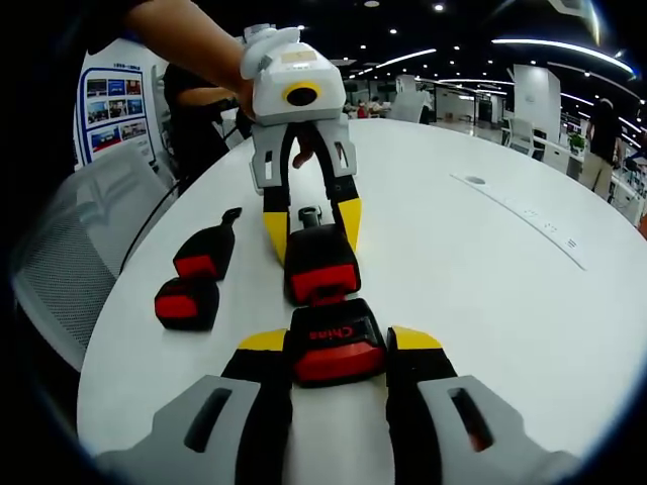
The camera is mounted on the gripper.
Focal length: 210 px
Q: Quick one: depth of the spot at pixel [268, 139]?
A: 0.170 m
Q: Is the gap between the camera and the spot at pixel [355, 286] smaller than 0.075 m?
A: nope
